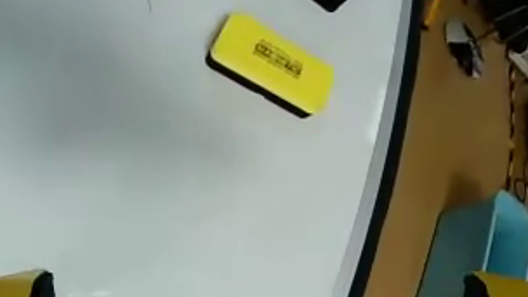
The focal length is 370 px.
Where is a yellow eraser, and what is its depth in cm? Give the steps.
Location: (247, 51)
Opposite edges: (217, 34), (329, 97)
Apparent span = sqrt((329 - 217)^2 + (97 - 34)^2) = 129 px
Actual span: about 11.2 cm
Distance = focal length * actual span / apparent span = 370 * 11.2 / 129 = 32.1 cm
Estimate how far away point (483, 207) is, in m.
1.187
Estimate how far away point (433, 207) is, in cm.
142.3
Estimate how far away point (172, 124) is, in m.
0.285
